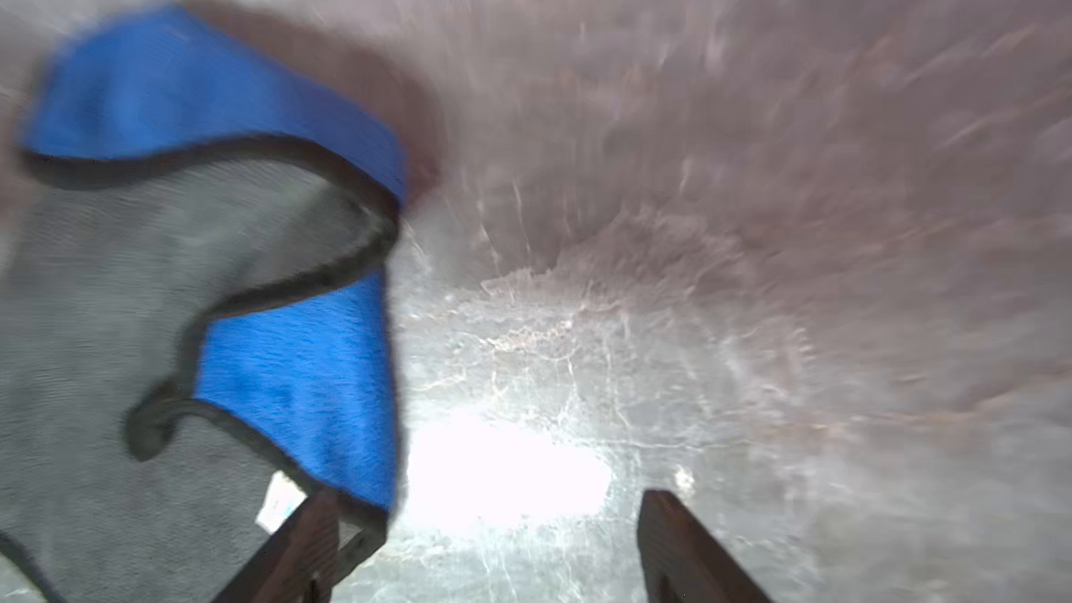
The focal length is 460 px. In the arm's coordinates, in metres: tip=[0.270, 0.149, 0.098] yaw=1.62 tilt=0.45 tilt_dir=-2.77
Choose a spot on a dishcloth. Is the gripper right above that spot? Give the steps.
Dishcloth: at (69, 311)
Spot straight below the gripper: (518, 387)
Error right in the image ~ -0.205 m
Error up in the image ~ 0.022 m
Image right, in the arm's axes = (cos(yaw), sin(yaw)) = (cos(1.62), sin(1.62)) = (-0.049, 0.999)
Image up, in the arm's axes = (-sin(yaw), cos(yaw)) = (-0.999, -0.049)
Move = error right * image right + error up * image up = -0.205 * (-0.049, 0.999) + 0.022 * (-0.999, -0.049) = (-0.012, -0.206) m
New position = tip + move = (0.270, 0.149) + (-0.012, -0.206) = (0.258, -0.057) m
Distance to move = sqrt((-0.012)**2 + (-0.206)**2) = 0.206 m
Lined up (within 0.02 m)? 0.206 >= 0.02, so no
